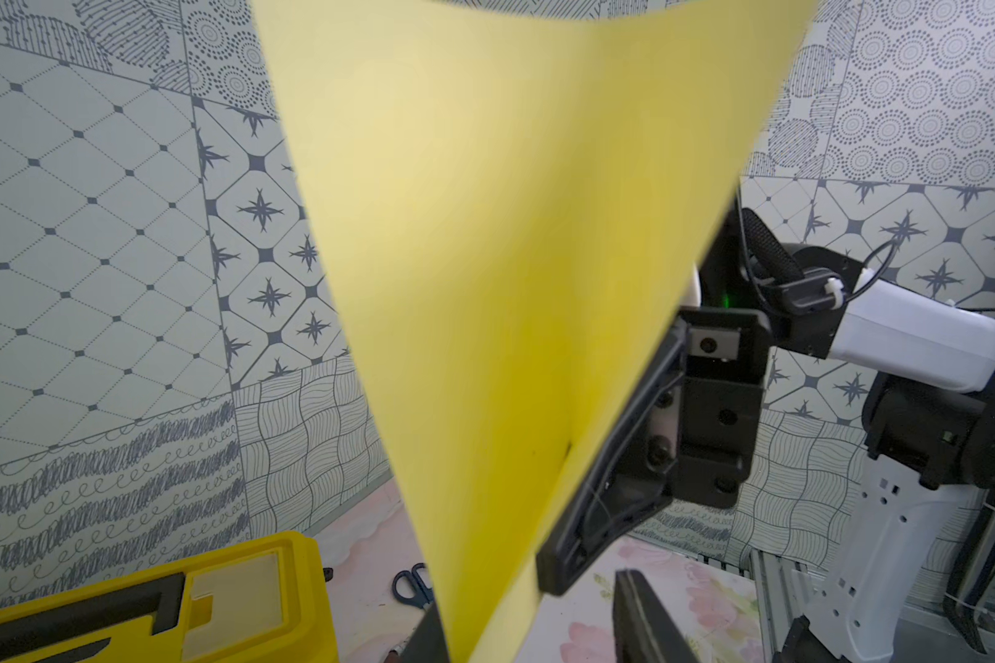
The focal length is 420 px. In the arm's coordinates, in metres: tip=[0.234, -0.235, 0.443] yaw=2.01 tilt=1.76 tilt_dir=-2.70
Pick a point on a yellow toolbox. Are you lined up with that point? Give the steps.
Yellow toolbox: at (191, 649)
Spot straight below the gripper: (544, 595)
Offset right in the image ≈ -0.277 m
Offset up in the image ≈ 0.182 m (measured in the arm's xy plane; from this camera angle, the point appears below the landing spot)
Image right, in the arm's axes = (cos(yaw), sin(yaw)) = (cos(2.01), sin(2.01)) = (-0.425, 0.905)
Image up, in the arm's axes = (-sin(yaw), cos(yaw)) = (-0.905, -0.425)
Move = offset right * image right + offset up * image up = -0.277 * (-0.425, 0.905) + 0.182 * (-0.905, -0.425) = (-0.047, -0.328) m
Goal = tip + move = (0.234, -0.235) + (-0.047, -0.328) = (0.187, -0.563) m
Distance to move = sqrt((-0.047)^2 + (-0.328)^2) = 0.331 m
Lined up (within 0.02 m)? 0.331 >= 0.02, so no
